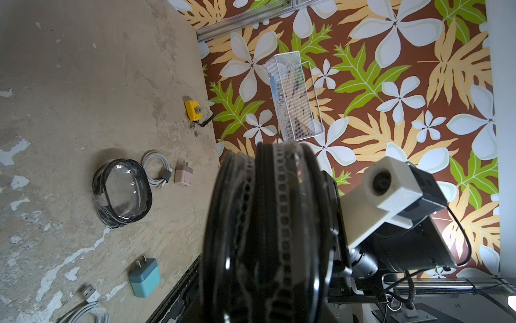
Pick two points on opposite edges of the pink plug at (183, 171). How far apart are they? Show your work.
Real span ≈ 6.0 cm
Endpoints: (181, 184), (185, 162)
Span in pixels = √((185 − 181)² + (184 − 162)²) = 22 px
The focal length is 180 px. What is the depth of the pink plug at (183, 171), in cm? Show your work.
Distance from the camera = focal length × real span ÷ span in pixels = 180 × 6.0 ÷ 22 = 49.1 cm
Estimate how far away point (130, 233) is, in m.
0.33
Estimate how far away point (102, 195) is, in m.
0.27
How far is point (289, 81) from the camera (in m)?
0.70
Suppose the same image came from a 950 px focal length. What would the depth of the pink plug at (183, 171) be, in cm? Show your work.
Distance from the camera = focal length × real span ÷ span in pixels = 950 × 6.0 ÷ 22 = 259.1 cm
